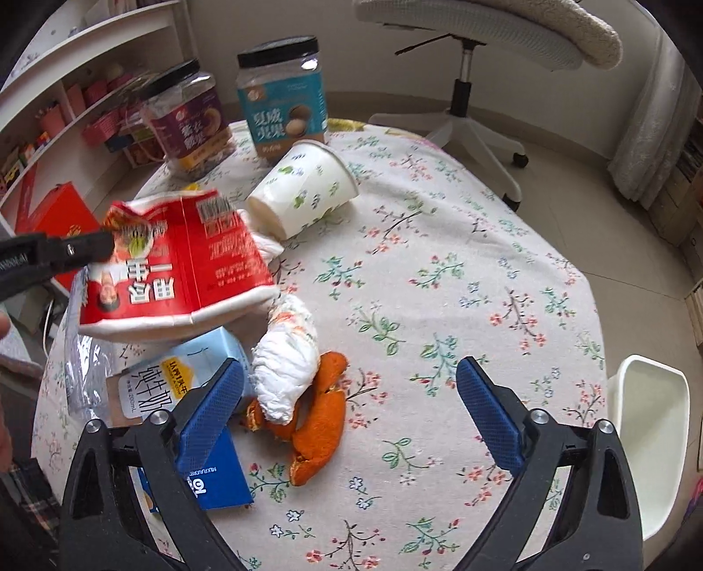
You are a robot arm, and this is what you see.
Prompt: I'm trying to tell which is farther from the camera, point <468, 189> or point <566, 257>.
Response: Point <566, 257>

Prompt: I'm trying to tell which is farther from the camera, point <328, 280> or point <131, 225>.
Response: Point <328, 280>

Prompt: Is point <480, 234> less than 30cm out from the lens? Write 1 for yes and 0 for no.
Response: 1

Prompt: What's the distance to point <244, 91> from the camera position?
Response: ~22.1cm

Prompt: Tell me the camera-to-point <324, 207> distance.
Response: ~23.2cm

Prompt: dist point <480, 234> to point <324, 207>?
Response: ~14.9cm

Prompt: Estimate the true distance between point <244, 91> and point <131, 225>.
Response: ~19.6cm

